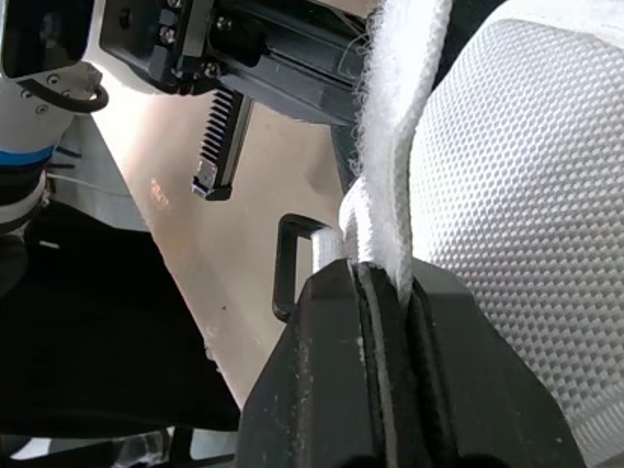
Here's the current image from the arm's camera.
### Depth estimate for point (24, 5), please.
14.6 centimeters

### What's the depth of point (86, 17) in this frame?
16.5 centimeters

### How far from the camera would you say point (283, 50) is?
15.8 centimeters

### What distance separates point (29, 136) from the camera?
27.2 centimeters

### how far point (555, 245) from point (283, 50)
9.4 centimeters

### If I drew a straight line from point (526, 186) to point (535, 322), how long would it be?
2.4 centimeters

